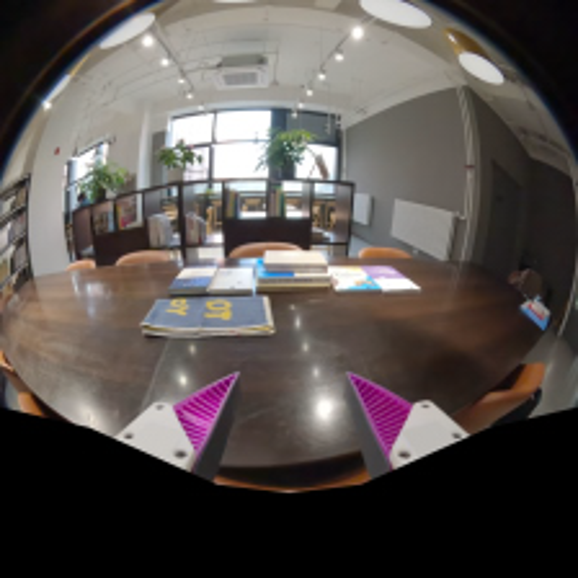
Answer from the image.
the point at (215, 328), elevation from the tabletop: 0.017 m
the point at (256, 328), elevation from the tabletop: 0.016 m
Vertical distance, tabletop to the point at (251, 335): 0.000 m
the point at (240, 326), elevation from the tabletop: 0.017 m
